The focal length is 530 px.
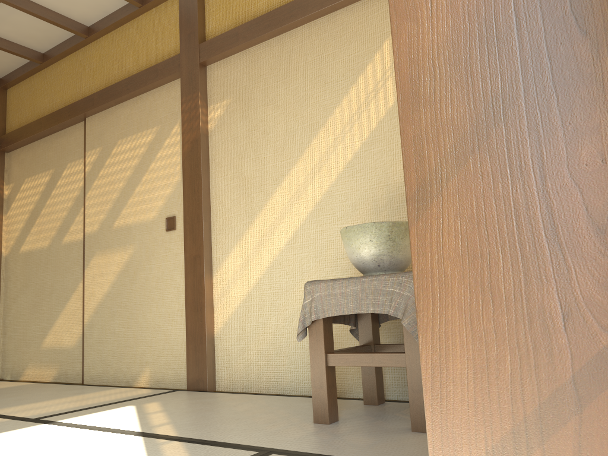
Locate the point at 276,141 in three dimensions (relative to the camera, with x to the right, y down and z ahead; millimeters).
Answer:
(-170, -546, 3305)

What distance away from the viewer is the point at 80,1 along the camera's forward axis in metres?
4.18

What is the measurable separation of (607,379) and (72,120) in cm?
488

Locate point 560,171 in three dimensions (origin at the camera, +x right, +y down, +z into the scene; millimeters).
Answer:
(194, -43, 399)

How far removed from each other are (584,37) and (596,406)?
0.27m

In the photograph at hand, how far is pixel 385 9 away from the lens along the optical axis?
2948 millimetres

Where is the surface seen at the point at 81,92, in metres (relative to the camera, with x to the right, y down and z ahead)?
(-1.95, -1.19, 4.63)

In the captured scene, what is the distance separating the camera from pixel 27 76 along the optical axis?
517 centimetres

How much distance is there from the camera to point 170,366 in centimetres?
366

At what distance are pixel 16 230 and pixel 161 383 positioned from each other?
2502mm

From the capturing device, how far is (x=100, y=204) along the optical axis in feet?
14.2

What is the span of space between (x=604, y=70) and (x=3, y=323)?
225 inches

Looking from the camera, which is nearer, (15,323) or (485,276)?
(485,276)

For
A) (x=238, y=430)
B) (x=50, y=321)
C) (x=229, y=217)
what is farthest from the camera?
(x=50, y=321)

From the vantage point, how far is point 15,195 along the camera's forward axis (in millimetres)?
5181

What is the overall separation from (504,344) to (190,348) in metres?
3.25

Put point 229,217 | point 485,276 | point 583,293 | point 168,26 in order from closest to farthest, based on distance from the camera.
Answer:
1. point 583,293
2. point 485,276
3. point 229,217
4. point 168,26

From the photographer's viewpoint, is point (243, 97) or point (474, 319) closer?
point (474, 319)

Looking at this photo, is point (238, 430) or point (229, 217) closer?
point (238, 430)

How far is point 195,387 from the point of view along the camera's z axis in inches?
134

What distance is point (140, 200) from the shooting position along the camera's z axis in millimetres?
4028

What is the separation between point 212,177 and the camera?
3598mm

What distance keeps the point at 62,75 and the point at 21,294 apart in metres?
2.07
